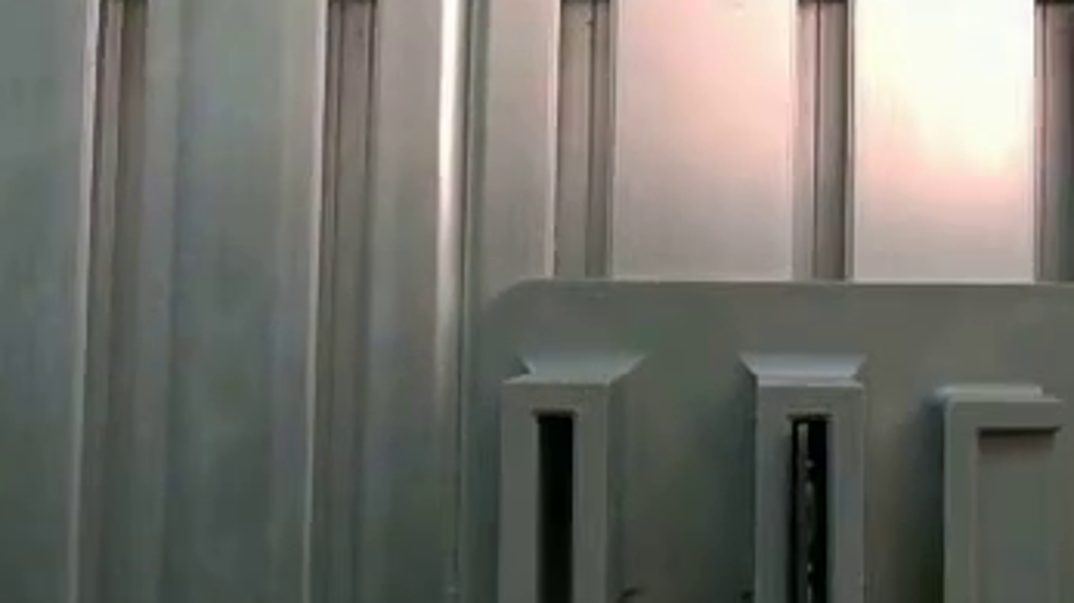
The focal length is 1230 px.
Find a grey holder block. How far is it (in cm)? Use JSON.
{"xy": [1001, 480], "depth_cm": 18.7}
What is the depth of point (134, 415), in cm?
20.3
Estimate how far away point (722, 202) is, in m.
0.203
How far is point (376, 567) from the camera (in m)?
0.202
